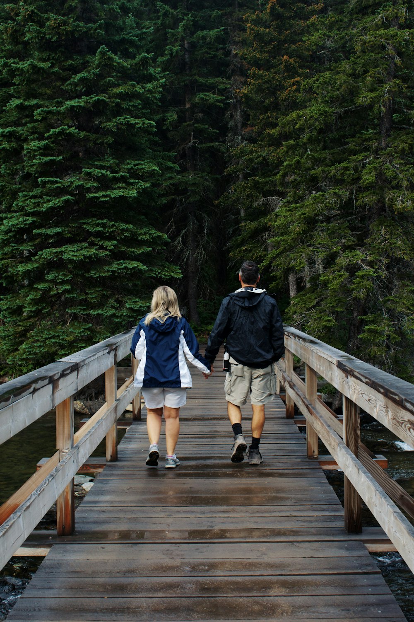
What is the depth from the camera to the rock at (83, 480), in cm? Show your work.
Opposite edges: (73, 479), (93, 479)
Real span parallel to the image plane ~ 34.3 cm
Span in pixels = 93 - 73 = 20 px
Focal length ~ 530 px
Distance from the camera = focal length * real span / span in pixels = 530 * 34.3 / 20 = 909.0 cm
